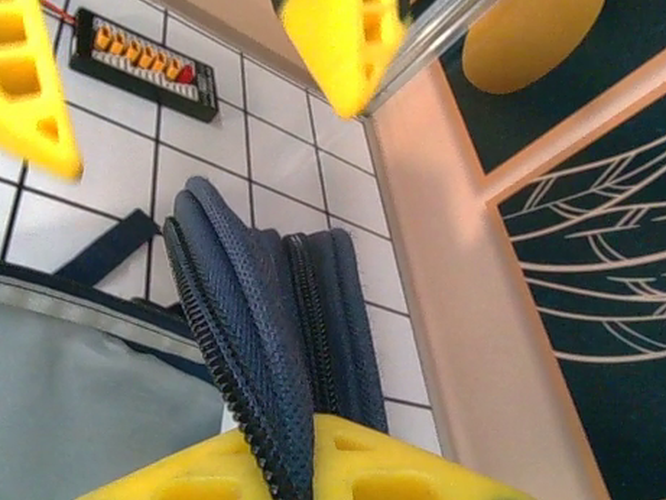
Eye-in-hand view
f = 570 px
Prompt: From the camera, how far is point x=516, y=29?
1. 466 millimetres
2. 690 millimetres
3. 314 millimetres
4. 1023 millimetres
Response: 2. 690 millimetres

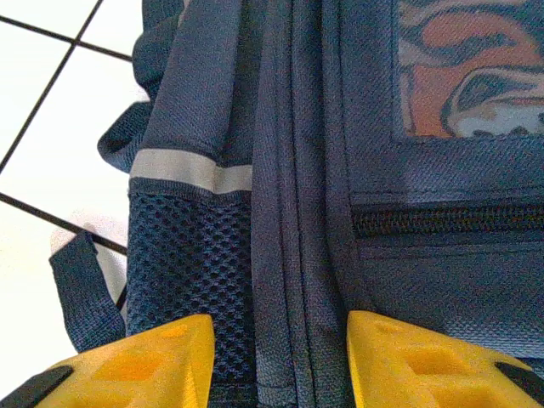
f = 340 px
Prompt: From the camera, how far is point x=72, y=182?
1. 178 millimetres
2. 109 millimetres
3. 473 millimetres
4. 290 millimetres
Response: 1. 178 millimetres

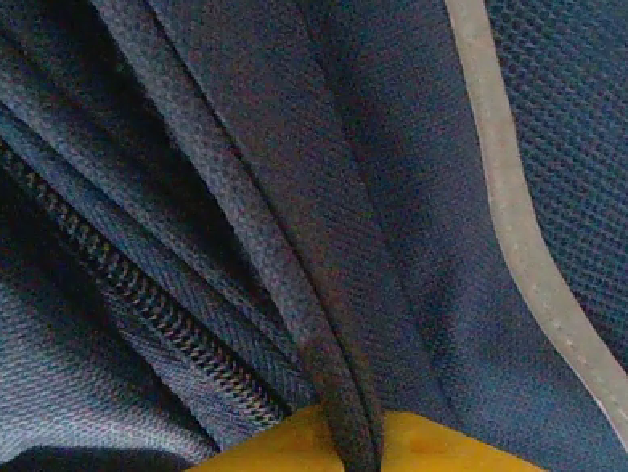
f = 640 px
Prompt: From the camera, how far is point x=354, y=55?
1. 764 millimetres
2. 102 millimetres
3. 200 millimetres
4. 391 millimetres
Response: 2. 102 millimetres

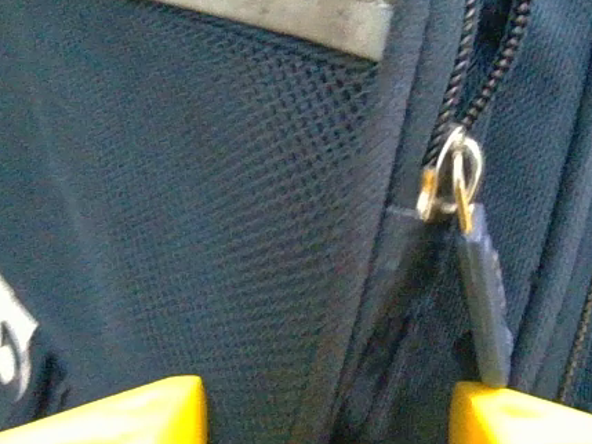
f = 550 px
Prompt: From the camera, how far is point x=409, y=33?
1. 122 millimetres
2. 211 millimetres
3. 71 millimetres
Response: 3. 71 millimetres

